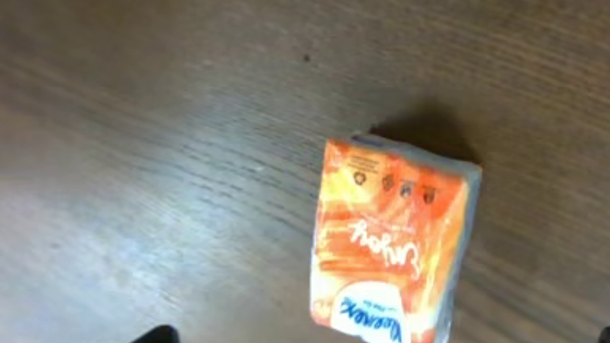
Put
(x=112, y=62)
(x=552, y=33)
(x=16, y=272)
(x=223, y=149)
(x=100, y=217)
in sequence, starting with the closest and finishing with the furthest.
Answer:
(x=552, y=33) < (x=223, y=149) < (x=112, y=62) < (x=100, y=217) < (x=16, y=272)

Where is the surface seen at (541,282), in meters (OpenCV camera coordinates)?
(0.083, 0.039, 0.171)

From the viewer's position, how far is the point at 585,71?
0.150 meters

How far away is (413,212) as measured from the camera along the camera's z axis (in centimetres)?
16.3

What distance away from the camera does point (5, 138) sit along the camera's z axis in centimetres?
33.1

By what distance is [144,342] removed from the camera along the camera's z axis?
89 mm

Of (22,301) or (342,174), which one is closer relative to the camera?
(342,174)

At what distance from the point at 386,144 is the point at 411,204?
0.109 feet

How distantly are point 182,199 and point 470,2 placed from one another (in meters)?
0.164

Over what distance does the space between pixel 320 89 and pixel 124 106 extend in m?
0.114

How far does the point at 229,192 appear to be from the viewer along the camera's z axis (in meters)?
0.243

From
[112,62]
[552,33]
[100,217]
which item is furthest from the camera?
[100,217]

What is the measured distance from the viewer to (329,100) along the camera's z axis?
0.204m

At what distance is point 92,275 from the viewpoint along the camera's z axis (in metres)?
0.314

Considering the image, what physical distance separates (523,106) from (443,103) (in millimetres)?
28

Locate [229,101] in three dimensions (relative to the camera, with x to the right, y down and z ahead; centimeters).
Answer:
(-3.2, -3.0, 23.2)

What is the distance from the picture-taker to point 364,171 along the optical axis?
0.171m

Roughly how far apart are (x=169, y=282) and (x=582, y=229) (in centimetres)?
20.3

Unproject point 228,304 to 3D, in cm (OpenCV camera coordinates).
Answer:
(-3.6, 6.5, 25.9)

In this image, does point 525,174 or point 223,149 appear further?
point 223,149

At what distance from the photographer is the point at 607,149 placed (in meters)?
0.151

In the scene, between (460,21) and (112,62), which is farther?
(112,62)

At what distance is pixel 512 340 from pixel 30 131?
0.921 ft
